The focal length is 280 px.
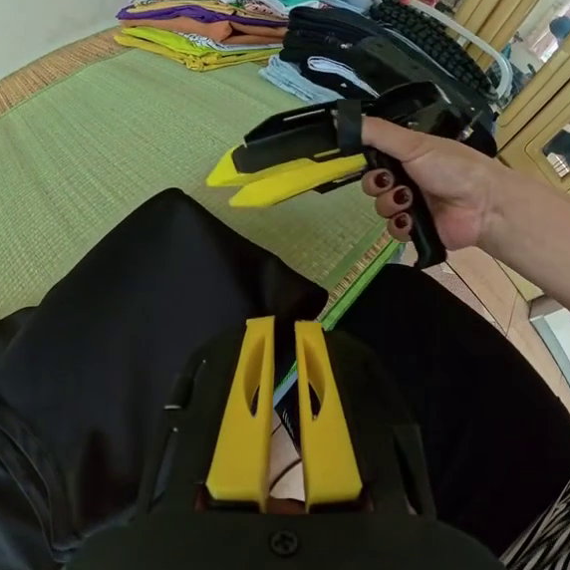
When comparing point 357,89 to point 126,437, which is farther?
point 357,89

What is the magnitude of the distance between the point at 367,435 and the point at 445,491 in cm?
27.2

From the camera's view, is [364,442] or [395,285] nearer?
[364,442]

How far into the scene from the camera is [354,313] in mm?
372

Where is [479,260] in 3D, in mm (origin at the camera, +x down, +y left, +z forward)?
(-198, -1224, 1539)

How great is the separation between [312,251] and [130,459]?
0.350 m

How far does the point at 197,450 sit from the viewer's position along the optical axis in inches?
2.52

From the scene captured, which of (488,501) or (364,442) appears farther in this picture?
(488,501)

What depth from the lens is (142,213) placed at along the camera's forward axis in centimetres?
32.5

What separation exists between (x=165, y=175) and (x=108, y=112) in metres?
0.270

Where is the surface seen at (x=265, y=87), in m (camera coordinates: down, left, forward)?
(-0.474, 0.044, 0.589)

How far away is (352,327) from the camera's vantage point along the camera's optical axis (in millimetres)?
359

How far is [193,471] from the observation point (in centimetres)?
5.9

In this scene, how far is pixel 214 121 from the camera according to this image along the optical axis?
1.626ft

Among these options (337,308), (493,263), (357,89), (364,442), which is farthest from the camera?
(493,263)

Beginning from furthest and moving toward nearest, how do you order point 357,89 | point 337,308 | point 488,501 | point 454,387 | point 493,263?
point 493,263
point 357,89
point 337,308
point 454,387
point 488,501

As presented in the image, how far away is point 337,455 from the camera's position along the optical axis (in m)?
0.064

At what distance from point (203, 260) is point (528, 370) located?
1.384 feet

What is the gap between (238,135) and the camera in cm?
48.8

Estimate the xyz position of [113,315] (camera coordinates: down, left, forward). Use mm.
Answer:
(28, 192, 278)

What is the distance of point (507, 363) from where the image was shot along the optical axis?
26.9cm

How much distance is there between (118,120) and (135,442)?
0.575 m

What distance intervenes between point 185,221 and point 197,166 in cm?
15.7
